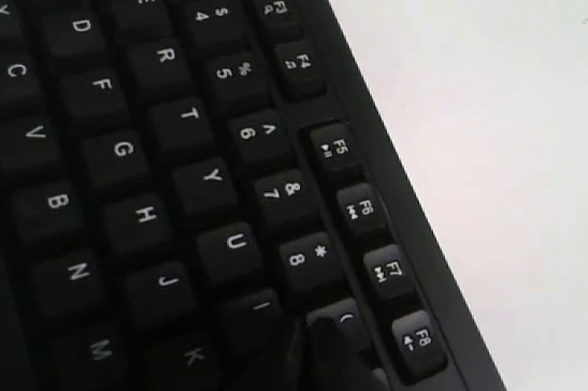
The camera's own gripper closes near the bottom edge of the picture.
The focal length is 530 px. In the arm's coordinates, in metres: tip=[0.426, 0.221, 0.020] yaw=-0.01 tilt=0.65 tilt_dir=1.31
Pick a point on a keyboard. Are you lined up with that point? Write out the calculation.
Keyboard: pixel (182, 177)
Spot straight below the gripper: (297, 384)
Offset right in the picture ≈ -0.031 m
Offset up in the picture ≈ 0.052 m
Picture right, in the arm's axes = (cos(yaw), sin(yaw)) = (cos(-0.01), sin(-0.01)) = (1.000, -0.010)
Picture up, in the arm's axes = (-sin(yaw), cos(yaw)) = (0.010, 1.000)
Move = offset right * picture right + offset up * picture up = -0.031 * (1.000, -0.010) + 0.052 * (0.010, 1.000) = (-0.030, 0.052) m
Target = tip + move = (0.426, 0.221) + (-0.030, 0.052) = (0.396, 0.273) m
Distance to move = sqrt((-0.030)^2 + 0.052^2) = 0.060 m
Lined up (within 0.02 m)? 0.060 >= 0.02, so no
